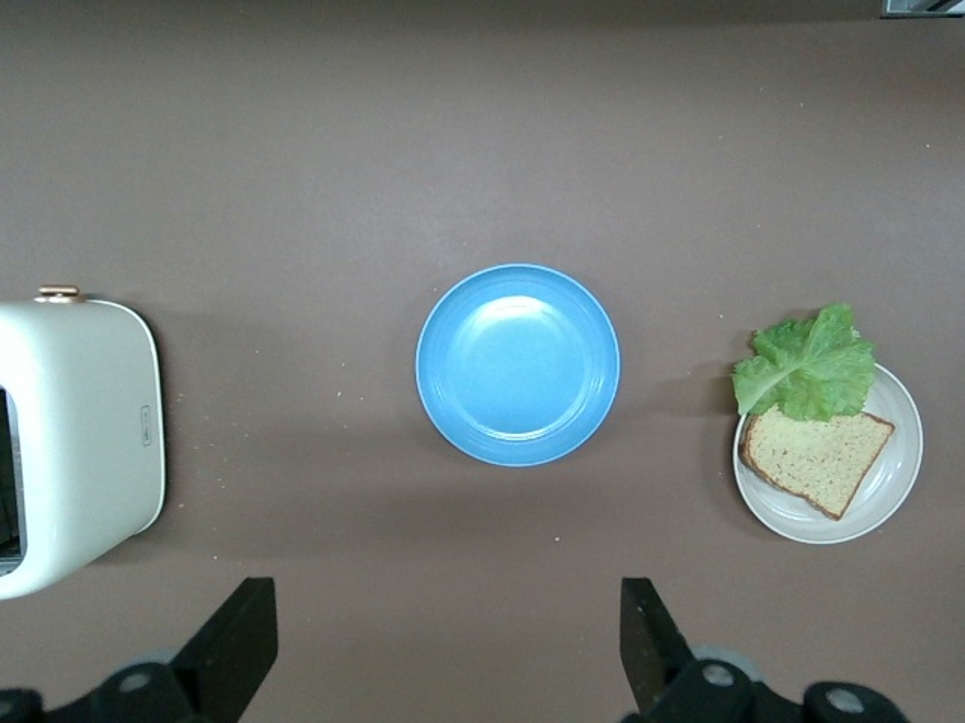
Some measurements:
which is narrower irl: the lettuce leaf or the blue plate seen at [517, 354]? -> lettuce leaf
In the photo, is the lettuce leaf further right or further left than the toaster? -> right
right or left: where does the lettuce leaf have to go to get to the blue plate seen at [517, 354]? -> left
